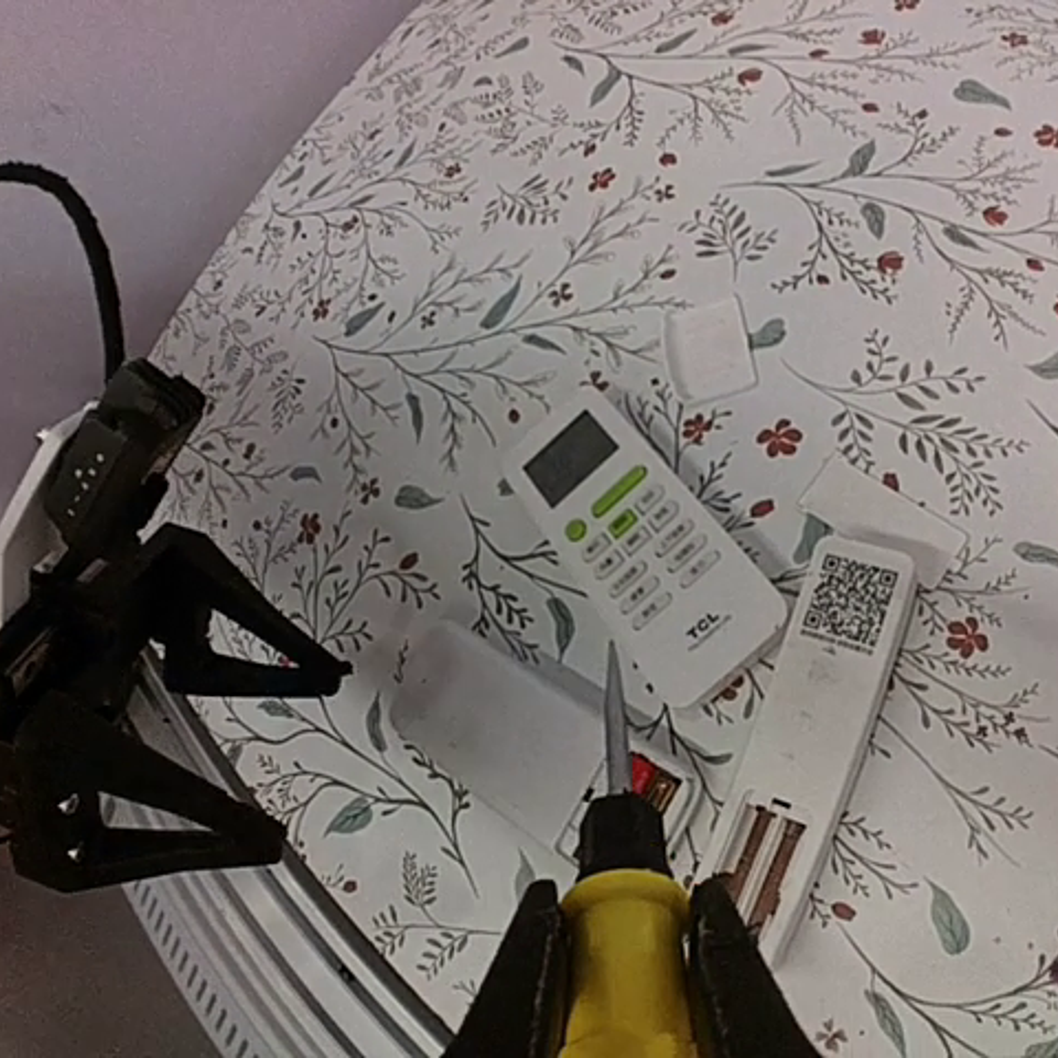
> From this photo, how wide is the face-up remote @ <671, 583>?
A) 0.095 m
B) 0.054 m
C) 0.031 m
B
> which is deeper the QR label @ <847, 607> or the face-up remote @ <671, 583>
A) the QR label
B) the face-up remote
B
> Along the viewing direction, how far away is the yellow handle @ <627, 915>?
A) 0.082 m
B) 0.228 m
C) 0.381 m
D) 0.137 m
A
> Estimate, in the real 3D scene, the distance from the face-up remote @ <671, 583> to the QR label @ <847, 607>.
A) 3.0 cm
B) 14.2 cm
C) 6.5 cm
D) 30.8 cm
C
